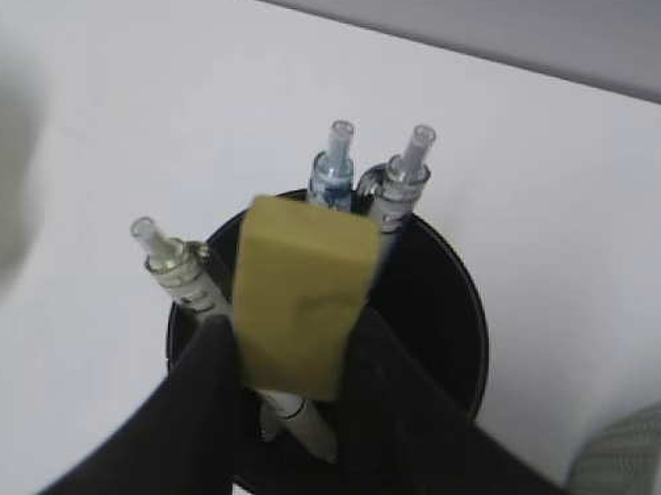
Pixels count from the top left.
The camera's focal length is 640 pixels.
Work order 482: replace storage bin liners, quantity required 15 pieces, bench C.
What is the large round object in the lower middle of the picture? a black round container
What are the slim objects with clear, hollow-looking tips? They are pen-like tubes with clear tips.
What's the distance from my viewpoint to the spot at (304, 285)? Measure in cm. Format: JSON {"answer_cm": 10.5}
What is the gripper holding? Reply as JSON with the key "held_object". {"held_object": "yellow block"}
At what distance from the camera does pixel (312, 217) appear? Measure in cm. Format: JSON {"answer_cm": 10.6}
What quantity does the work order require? 15 pieces
